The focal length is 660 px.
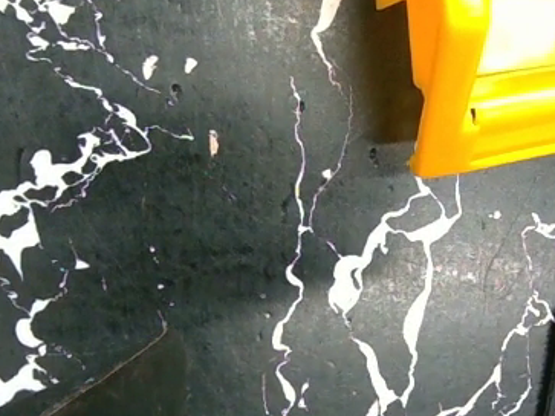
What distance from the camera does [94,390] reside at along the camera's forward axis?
10.9 cm

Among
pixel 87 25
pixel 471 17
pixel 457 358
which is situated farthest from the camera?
pixel 457 358

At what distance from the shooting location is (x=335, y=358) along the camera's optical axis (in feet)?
0.752

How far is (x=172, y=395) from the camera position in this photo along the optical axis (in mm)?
144

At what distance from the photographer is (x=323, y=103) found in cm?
21.4

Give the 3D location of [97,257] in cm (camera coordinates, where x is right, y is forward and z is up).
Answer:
(-5.6, 21.9, -1.6)

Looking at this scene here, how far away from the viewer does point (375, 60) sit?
21.3 centimetres

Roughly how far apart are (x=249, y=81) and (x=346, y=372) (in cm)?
10.3

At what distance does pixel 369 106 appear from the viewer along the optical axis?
0.215m

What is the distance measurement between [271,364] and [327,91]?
9.4 centimetres

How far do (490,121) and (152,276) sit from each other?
11.7 cm

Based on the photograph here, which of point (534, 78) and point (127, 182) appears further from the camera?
point (127, 182)

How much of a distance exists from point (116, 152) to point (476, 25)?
11.9cm

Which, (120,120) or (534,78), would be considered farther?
(120,120)

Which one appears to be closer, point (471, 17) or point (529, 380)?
point (471, 17)

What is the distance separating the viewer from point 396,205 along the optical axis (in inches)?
8.70

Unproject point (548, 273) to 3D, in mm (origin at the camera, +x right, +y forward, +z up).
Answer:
(98, 228, -23)

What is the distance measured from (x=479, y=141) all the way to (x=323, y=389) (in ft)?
0.346

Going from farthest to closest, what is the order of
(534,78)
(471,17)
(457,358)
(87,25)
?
1. (457,358)
2. (87,25)
3. (534,78)
4. (471,17)

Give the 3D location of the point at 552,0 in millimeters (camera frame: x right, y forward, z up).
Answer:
(89, 209, 67)

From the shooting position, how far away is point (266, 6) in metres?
0.209

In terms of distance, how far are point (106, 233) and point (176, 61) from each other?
57 mm

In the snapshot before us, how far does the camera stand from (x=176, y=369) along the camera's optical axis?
0.148 m
